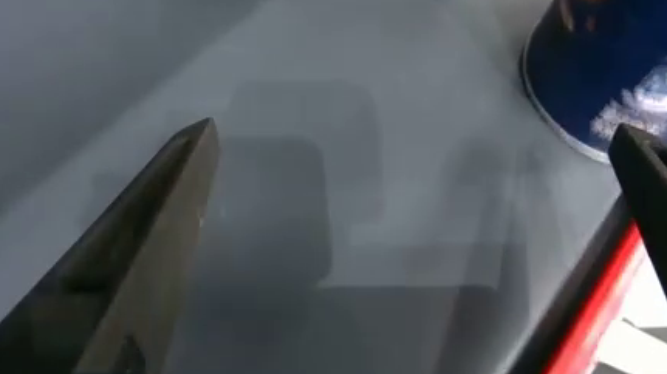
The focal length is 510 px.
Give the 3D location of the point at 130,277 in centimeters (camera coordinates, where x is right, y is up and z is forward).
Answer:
(-3.1, -1.4, 8.3)

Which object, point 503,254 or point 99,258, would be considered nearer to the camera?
point 99,258

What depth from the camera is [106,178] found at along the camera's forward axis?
0.151 metres

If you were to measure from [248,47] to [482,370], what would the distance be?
0.394 ft

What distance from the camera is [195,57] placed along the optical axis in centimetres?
16.6

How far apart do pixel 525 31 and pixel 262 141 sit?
97mm

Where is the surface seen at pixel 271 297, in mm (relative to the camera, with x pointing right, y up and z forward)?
(-16, -29, 137)

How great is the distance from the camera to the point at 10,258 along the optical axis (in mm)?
143

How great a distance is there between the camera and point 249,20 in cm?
17.1

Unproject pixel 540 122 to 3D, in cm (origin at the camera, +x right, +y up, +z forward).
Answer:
(6.6, 2.0, 15.5)

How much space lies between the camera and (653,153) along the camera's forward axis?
0.340 ft

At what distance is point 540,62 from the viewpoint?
151mm

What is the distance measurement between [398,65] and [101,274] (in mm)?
112

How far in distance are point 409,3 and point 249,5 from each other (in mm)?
55

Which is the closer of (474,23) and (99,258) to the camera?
(99,258)

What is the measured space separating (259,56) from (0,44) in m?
0.082

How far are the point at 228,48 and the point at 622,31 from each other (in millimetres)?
117

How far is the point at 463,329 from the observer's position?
133 millimetres

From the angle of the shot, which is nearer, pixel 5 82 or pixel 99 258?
pixel 99 258

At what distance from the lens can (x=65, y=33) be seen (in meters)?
0.170

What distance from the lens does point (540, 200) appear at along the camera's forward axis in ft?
0.478
